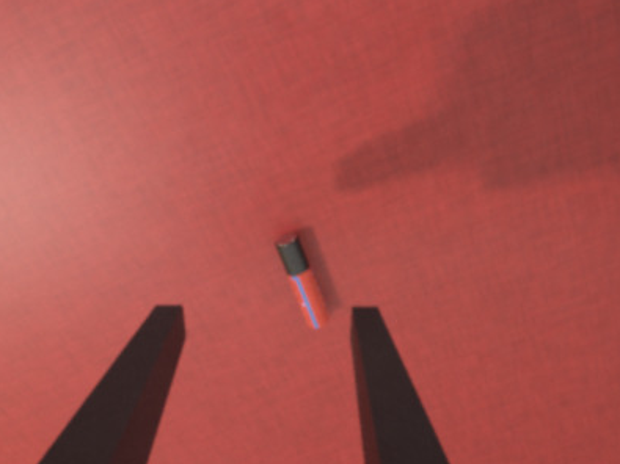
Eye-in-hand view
What's the z-distance of the battery at column 302, row 279 from the camera?
A: 765 mm B: 321 mm C: 208 mm D: 495 mm

C: 208 mm

Let me know the depth of the surface at column 358, row 8.
A: 173 mm B: 74 mm C: 113 mm D: 266 mm

A: 173 mm

Could you tell me how far apart the surface at column 195, row 210 and the battery at column 302, row 279 really are?
A: 27 mm B: 53 mm

B: 53 mm

Tell me how far into the scene the surface at column 195, row 210 sits, measured from the camera.
A: 204 mm B: 57 mm C: 30 mm D: 108 mm

A: 204 mm

What's the distance to the surface at column 209, row 445 from the camera position?
A: 150 mm B: 260 mm

B: 260 mm

Which sits further from the lens, the surface at column 611, row 72 or the surface at column 65, row 394?
A: the surface at column 611, row 72 B: the surface at column 65, row 394

B: the surface at column 65, row 394

